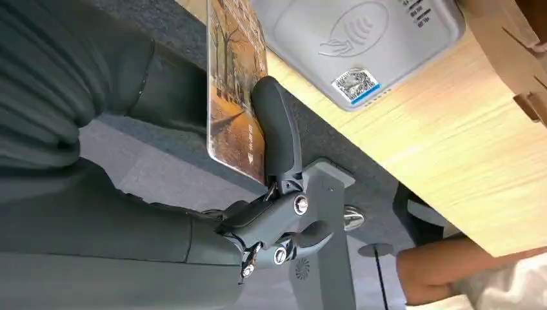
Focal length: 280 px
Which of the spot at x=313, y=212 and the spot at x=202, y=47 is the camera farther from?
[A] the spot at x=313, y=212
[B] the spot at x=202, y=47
A
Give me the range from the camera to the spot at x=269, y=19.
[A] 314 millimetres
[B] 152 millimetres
B
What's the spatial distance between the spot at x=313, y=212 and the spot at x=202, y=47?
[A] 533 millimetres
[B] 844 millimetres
B
